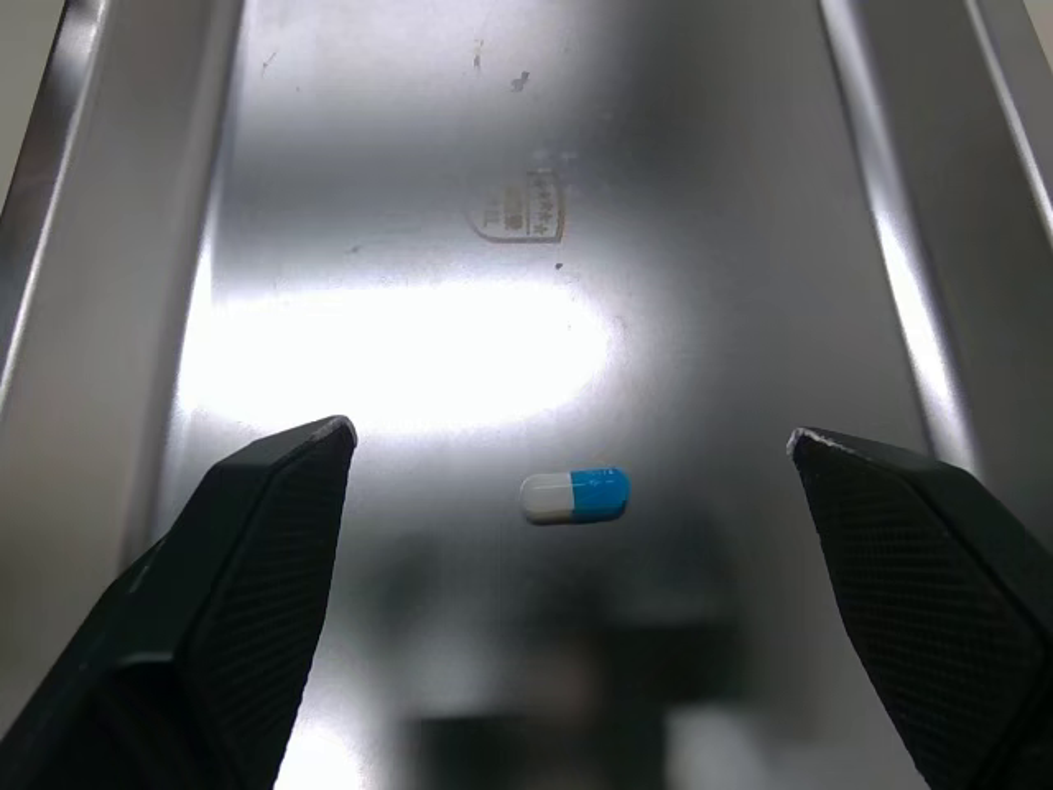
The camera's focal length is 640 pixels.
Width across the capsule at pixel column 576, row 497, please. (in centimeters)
1.1 cm
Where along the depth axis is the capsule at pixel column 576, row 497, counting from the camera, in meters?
0.124 m
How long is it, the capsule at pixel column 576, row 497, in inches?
0.8 in
